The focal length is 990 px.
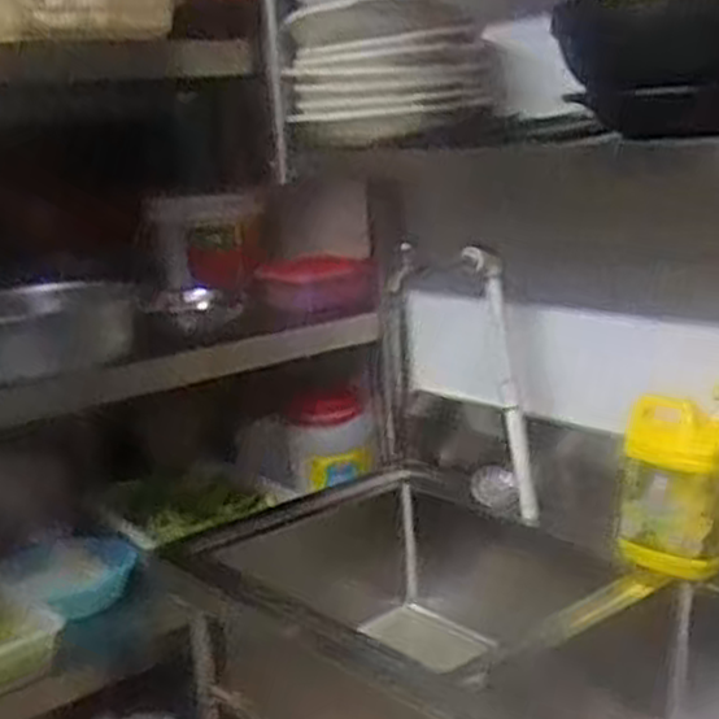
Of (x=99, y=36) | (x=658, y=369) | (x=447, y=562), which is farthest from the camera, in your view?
(x=447, y=562)

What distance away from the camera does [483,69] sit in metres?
1.359

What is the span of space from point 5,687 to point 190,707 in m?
0.365

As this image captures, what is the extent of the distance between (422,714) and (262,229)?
0.916 m

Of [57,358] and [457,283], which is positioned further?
[457,283]

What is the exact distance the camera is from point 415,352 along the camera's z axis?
1669 millimetres

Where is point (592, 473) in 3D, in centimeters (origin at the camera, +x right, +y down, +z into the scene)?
(34.9, 17.1, 147.4)

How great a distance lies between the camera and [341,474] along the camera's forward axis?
1748 mm

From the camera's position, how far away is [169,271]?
5.759 ft

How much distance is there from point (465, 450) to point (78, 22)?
0.855 m

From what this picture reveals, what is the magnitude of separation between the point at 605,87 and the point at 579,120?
0.152 meters

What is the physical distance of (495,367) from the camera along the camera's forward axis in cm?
153.6

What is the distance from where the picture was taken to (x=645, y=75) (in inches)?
40.57

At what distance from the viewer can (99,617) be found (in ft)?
4.759

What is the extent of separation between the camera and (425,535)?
165.5cm

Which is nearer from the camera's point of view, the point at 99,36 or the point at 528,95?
the point at 99,36

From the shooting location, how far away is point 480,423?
162.7 centimetres

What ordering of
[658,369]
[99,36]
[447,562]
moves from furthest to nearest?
1. [447,562]
2. [658,369]
3. [99,36]

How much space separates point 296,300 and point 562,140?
2.008 feet

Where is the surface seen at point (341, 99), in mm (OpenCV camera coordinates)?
(-21, -320, 1275)

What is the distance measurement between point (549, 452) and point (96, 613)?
718mm

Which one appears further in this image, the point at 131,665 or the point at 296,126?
the point at 131,665

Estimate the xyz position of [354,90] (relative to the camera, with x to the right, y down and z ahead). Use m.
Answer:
(-0.005, -0.329, 1.270)
